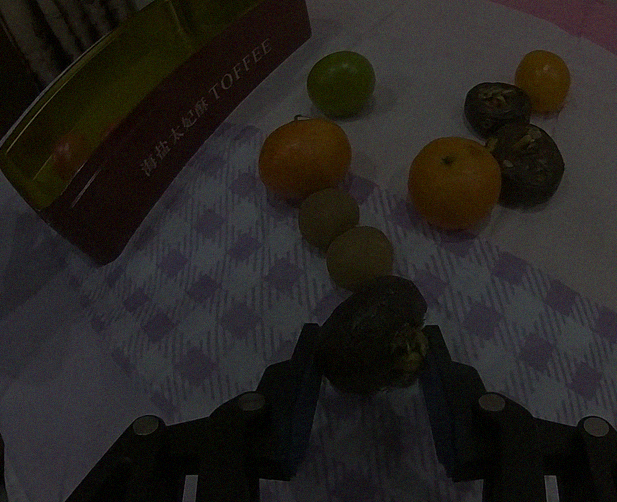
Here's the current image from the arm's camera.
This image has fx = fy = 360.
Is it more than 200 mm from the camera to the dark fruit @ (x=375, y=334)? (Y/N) N
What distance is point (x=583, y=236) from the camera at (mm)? 127
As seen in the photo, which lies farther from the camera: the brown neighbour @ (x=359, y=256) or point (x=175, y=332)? point (x=175, y=332)
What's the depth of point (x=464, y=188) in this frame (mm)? 122
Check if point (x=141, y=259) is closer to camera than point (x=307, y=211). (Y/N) N
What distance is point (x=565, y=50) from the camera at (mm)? 192
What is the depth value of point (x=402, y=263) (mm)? 141
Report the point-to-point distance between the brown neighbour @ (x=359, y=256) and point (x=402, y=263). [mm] 25
